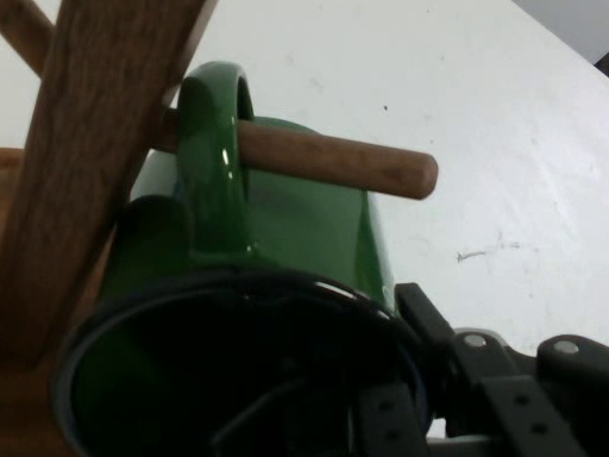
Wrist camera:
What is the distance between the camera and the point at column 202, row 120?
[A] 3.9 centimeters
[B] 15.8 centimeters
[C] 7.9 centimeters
B

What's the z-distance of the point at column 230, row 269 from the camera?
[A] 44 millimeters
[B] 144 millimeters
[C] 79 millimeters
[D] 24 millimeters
B

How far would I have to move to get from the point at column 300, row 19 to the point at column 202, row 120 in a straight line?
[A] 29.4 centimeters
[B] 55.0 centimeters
A

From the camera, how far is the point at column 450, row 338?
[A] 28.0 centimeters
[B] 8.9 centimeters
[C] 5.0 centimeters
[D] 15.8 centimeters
D

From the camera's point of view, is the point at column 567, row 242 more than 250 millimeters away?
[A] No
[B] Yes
B

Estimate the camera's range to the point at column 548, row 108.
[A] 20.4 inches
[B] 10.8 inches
A

